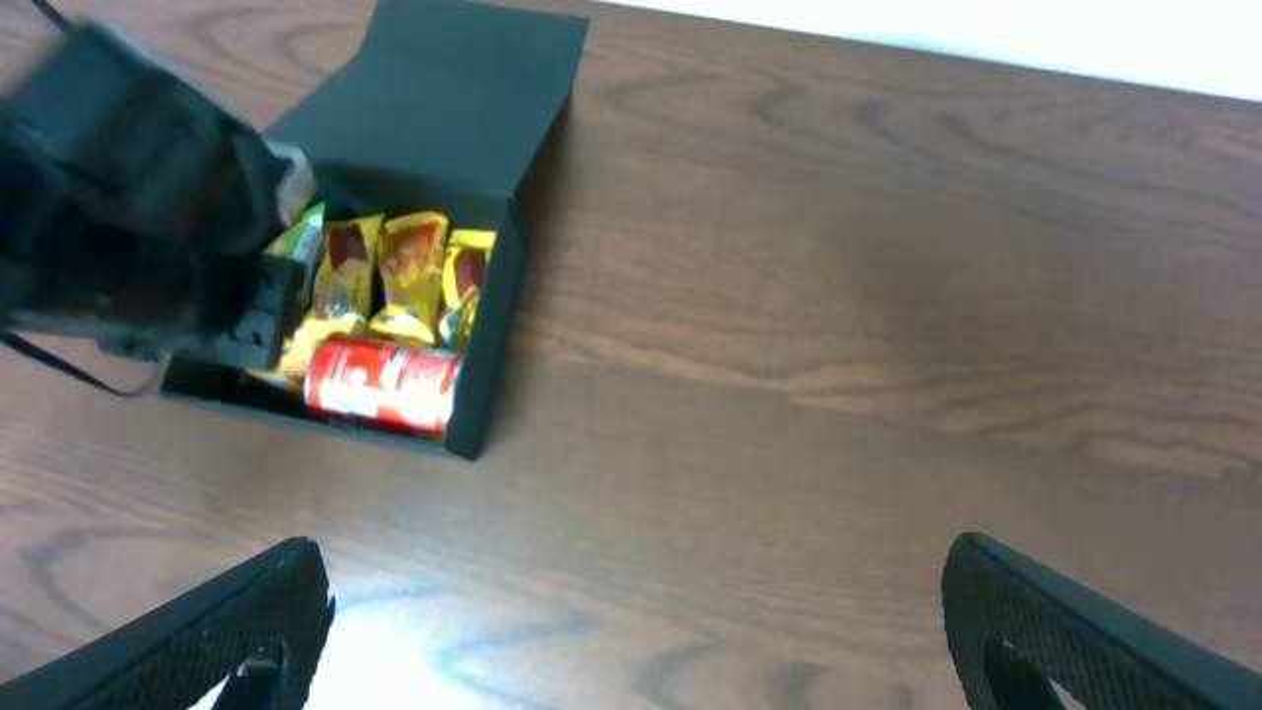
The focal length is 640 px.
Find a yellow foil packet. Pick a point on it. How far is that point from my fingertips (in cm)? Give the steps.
Where the fingertips would meet: at (623, 586), depth: about 9.5 cm
Yellow foil packet: at (415, 239), depth: about 48.4 cm
Forward = object depth - fingertip depth = 48.4 - 9.5 = 38.9 cm
Right of the fingertips: about -15.9 cm
Down from the fingertips: about -12.0 cm
Total distance = sqrt(forward^2 + right^2 + down^2) = sqrt(38.9^2 + (-15.9)^2 + (-12.0)^2) = 43.7 cm
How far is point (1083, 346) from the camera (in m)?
0.50
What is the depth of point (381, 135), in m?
0.48
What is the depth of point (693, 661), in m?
0.44
